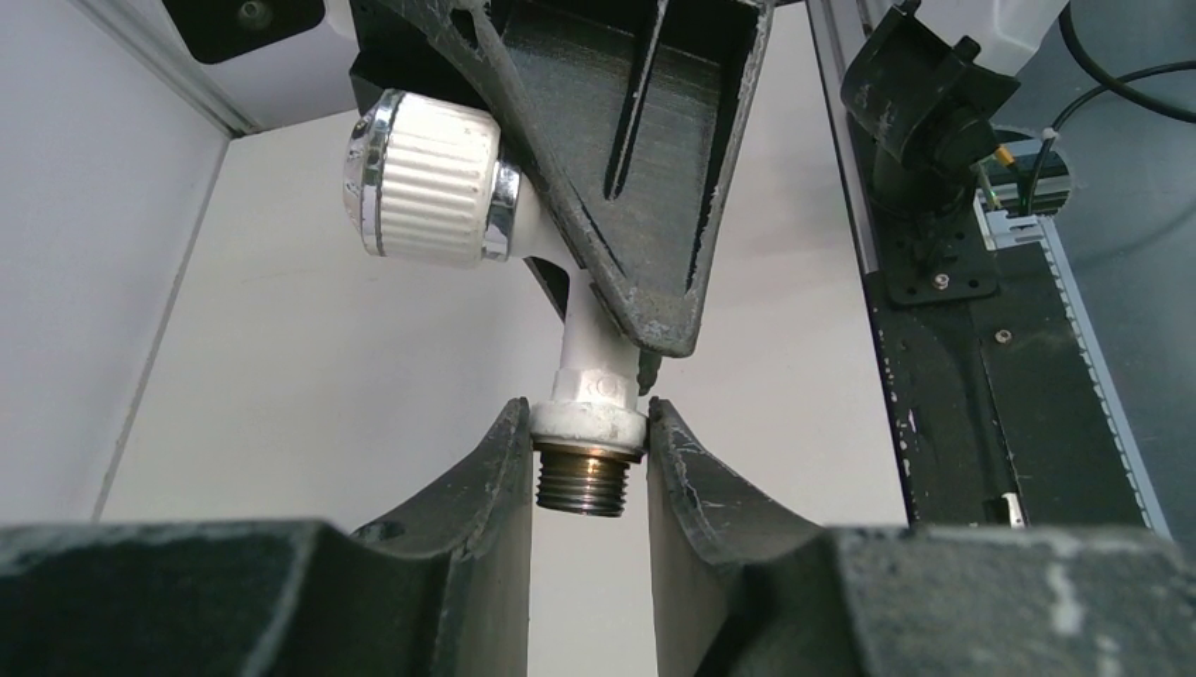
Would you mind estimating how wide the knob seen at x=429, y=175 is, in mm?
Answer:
I'd put it at 37 millimetres.
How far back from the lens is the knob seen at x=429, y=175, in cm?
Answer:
Roughly 12.5 centimetres.
